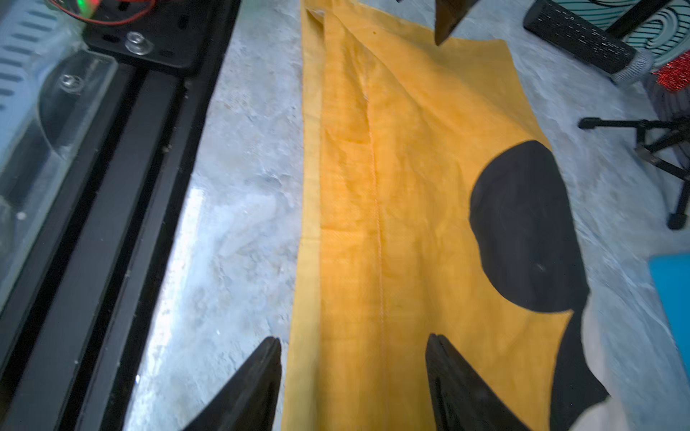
remaining stroke from fingertips to the fabric located at (429,252): 9.0 centimeters
left or right from the fingertips to the fabric located at (429,252): right
